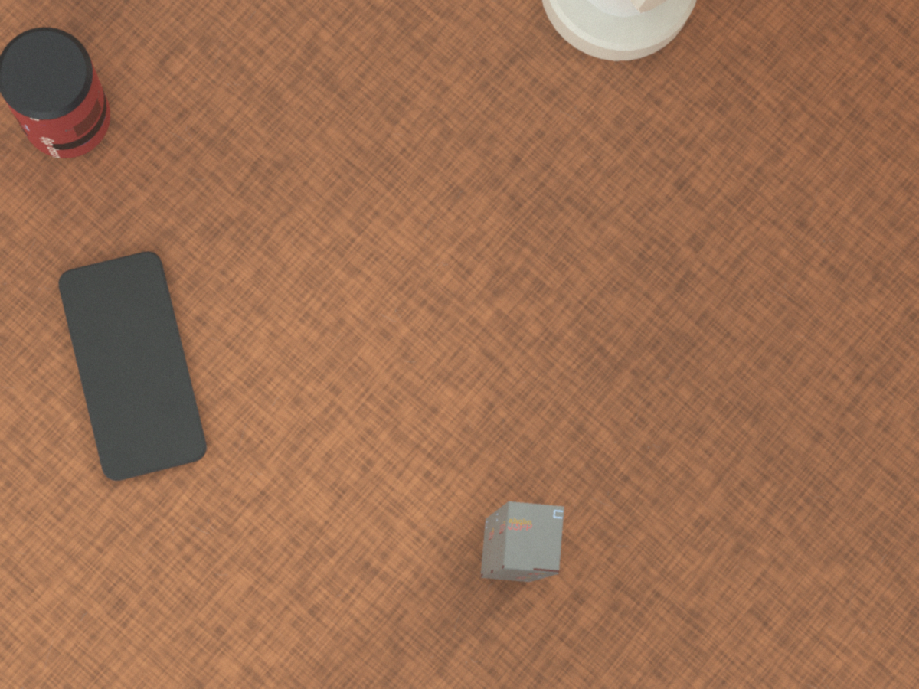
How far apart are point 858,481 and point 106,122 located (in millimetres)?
621

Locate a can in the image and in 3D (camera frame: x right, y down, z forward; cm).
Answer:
(54, 92), at (-27.9, -17.4, 138.6)

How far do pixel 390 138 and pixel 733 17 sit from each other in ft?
0.93

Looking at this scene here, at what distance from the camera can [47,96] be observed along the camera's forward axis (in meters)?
1.39

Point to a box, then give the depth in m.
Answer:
(522, 542), 1.289 m

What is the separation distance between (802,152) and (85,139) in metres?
0.54

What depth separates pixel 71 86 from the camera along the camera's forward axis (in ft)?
4.55

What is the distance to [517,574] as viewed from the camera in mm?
1358

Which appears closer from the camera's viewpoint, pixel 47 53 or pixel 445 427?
pixel 47 53

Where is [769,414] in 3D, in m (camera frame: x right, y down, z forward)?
(0.232, 0.053, 1.509)

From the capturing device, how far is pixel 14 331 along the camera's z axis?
4.863 ft

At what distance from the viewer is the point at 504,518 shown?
1.31 metres

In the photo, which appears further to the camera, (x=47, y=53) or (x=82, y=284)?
(x=82, y=284)

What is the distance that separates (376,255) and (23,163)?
0.892 feet

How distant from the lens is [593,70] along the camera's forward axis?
1539mm

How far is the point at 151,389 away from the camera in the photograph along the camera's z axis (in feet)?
4.84

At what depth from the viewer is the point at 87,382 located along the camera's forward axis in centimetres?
147.2

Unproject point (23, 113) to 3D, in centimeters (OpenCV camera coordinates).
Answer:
(-30.0, -15.9, 138.6)
